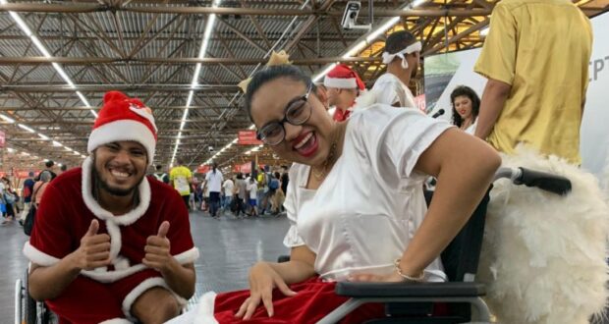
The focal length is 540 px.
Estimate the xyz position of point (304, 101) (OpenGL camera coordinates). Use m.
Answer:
(0.00, 0.15, -1.34)

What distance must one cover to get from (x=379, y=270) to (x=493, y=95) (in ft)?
2.76

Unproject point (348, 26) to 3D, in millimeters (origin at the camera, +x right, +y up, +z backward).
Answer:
(681, 2120, -8484)

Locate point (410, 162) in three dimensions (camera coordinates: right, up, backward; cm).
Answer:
(24, 0, -121)

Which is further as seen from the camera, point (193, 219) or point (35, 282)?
point (193, 219)

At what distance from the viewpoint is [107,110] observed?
192 cm

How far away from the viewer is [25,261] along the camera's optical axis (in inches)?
255

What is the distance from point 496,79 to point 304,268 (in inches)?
35.8

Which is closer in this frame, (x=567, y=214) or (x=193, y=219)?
(x=567, y=214)

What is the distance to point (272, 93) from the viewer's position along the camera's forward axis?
1340mm

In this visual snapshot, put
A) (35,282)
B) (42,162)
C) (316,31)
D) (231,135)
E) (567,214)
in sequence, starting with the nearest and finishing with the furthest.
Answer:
(567,214) < (35,282) < (316,31) < (231,135) < (42,162)

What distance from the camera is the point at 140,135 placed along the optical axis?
6.12 feet

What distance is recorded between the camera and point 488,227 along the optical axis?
1.43m

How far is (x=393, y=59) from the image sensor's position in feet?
10.9

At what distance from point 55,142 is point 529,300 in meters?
37.3

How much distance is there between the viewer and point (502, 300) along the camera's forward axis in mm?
1379

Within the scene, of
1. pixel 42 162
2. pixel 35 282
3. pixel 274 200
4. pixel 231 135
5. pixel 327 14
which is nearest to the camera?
pixel 35 282

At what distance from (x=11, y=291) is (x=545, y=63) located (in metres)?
4.64

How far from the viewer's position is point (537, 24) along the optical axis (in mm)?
1797

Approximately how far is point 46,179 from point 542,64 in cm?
662

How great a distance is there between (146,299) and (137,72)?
1583 centimetres

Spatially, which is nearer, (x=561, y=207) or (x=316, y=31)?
(x=561, y=207)

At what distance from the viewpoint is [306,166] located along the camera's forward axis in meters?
1.56
